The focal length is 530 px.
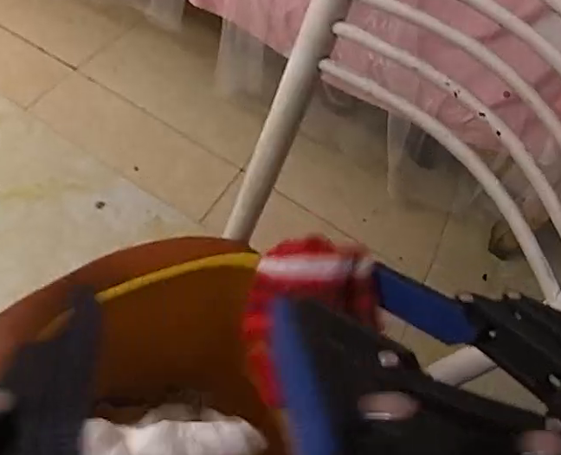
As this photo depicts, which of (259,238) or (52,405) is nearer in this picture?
(52,405)

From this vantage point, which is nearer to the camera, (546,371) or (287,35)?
(546,371)

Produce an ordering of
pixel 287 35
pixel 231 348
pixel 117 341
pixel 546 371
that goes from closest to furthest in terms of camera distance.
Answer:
pixel 546 371 < pixel 117 341 < pixel 231 348 < pixel 287 35

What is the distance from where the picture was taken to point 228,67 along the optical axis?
1.259m

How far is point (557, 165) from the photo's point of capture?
1.050 m

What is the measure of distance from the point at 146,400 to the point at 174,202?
737mm

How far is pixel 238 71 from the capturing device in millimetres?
1260

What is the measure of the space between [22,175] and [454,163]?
0.986 meters

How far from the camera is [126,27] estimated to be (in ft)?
4.549

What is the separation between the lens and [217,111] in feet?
4.314

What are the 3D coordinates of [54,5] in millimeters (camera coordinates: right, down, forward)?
(-644, -646, 1355)

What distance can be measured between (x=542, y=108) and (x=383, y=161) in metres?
1.033

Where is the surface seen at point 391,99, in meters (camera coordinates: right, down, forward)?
(0.095, -0.104, 0.430)

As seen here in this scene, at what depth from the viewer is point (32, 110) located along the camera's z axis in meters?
1.150

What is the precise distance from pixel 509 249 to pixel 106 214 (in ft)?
3.256

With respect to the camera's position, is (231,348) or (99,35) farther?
(99,35)

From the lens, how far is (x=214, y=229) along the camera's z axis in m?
1.136

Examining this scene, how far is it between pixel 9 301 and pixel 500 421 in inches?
38.11

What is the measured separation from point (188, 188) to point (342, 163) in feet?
1.328

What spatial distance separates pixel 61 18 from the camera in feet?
4.388

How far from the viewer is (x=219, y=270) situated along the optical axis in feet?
1.136

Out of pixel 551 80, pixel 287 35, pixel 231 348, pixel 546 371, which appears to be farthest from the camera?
pixel 287 35

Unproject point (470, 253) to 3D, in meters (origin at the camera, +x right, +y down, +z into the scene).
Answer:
(0.490, 0.071, 1.313)
